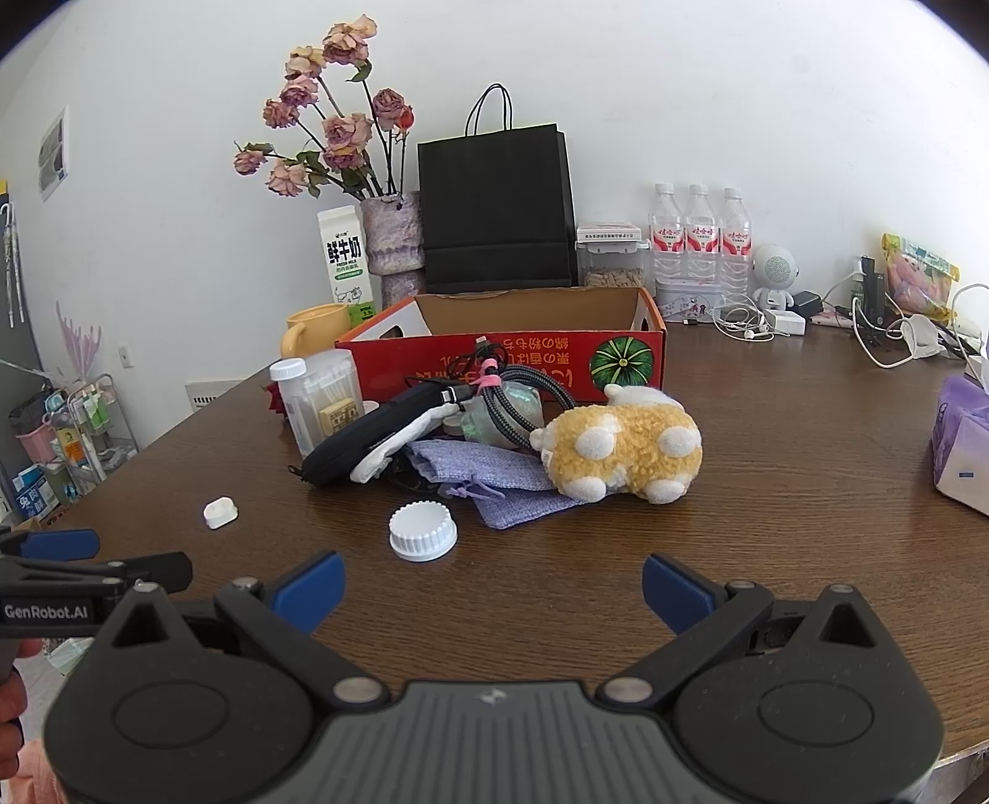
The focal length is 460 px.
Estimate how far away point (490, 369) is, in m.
0.338
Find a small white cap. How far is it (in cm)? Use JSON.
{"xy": [220, 512], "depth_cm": 30.9}
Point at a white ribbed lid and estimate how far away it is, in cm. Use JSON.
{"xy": [424, 532], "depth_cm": 26.1}
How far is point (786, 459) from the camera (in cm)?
31.1
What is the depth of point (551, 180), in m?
0.632
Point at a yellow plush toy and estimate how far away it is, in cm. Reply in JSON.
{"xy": [625, 452], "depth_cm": 26.3}
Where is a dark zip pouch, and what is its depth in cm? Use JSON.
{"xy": [365, 443], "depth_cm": 31.3}
